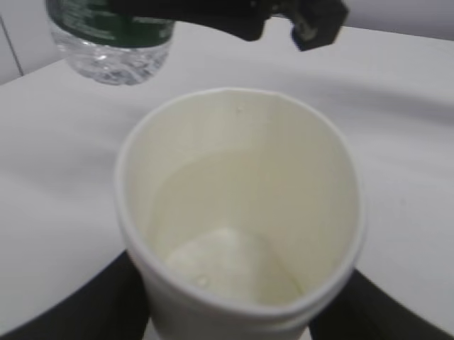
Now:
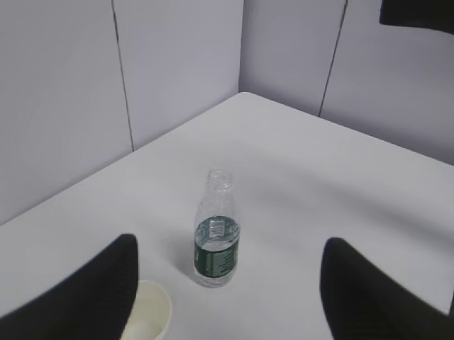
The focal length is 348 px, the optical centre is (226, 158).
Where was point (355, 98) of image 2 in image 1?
out of view
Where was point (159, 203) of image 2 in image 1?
[71, 134]
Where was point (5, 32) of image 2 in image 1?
out of view
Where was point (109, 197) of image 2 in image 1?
out of view
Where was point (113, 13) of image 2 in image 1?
out of view
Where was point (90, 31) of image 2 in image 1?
out of view
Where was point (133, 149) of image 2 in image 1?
[22, 72]
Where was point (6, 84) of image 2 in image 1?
out of view
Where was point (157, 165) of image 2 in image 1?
[64, 86]
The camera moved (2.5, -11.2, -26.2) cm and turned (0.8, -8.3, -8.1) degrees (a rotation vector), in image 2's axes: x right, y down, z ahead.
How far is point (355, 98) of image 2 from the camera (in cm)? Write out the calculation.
Match in image 1: out of view, so can't triangulate
Depth by eye: about 83.5 cm
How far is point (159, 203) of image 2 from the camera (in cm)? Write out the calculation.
Match in image 1: (71, 134)
Lens distortion: small
Without the rotation = (71, 134) rotated by (-0.8, 8.3, 8.1) degrees = (132, 123)
Disparity in y = 123 - 203 = -80 px
Pixels from centre = 123 - 158 = -35 px
Depth = (focal length * move down - pixels from centre * move ahead) / disparity = (348 * (-11.2) - (-35) * (-26.2)) / (-80) = (-3897.6 - 917) / (-80) = -4814.6 / (-80) = 60.2 cm
